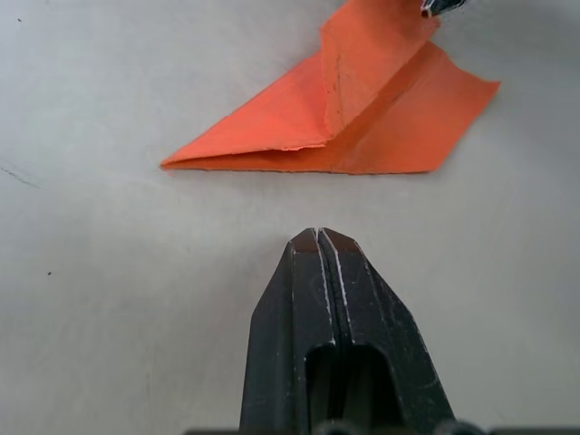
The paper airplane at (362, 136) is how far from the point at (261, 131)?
0.035 m

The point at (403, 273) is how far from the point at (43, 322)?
0.100 m

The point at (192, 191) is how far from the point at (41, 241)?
0.041 m

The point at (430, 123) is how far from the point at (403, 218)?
0.041 m

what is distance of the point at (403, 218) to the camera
0.123 m

